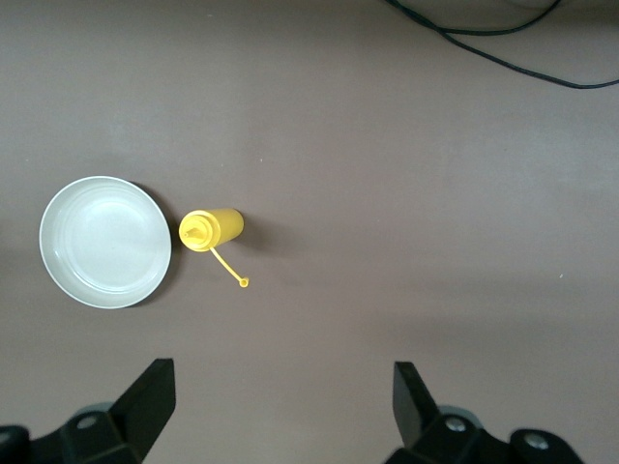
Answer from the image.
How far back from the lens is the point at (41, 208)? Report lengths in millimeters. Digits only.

571

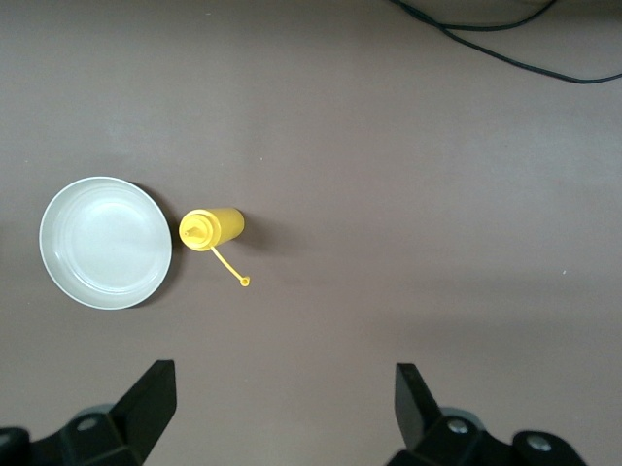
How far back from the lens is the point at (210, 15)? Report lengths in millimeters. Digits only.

531

